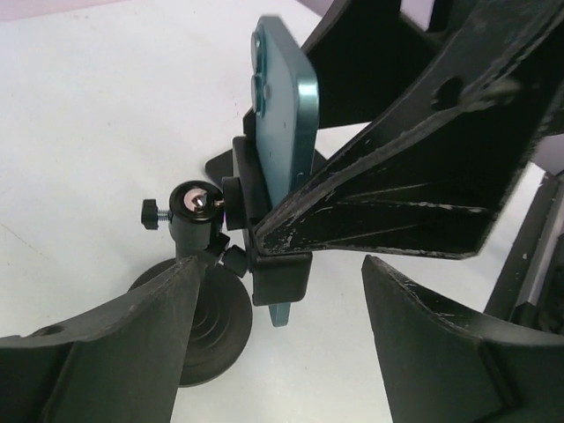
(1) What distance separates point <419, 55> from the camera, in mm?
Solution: about 150 millimeters
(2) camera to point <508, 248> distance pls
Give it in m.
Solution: about 0.458 meters
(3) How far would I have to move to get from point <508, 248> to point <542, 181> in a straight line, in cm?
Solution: about 19.9 centimeters
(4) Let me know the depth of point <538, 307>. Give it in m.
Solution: about 0.399 meters
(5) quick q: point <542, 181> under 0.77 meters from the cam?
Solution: yes
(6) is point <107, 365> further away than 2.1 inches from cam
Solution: yes
